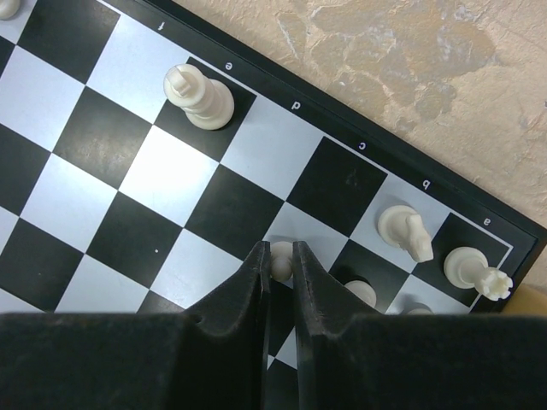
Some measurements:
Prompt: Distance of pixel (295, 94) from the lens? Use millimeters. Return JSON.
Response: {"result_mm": 152}

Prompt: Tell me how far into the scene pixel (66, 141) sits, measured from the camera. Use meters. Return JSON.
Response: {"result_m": 0.156}

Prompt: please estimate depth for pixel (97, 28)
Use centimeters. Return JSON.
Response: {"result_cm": 15.1}

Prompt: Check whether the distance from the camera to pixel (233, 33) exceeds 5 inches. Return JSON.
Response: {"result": true}

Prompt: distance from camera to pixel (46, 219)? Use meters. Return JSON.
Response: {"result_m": 0.160}

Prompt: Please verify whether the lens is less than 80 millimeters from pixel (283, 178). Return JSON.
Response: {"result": false}

